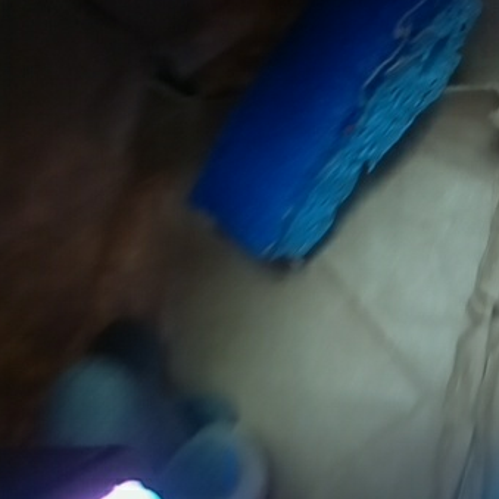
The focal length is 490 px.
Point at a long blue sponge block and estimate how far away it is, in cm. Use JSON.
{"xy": [371, 52], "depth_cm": 10.4}
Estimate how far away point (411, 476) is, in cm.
12.3
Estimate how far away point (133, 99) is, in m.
0.13
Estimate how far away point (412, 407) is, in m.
0.12
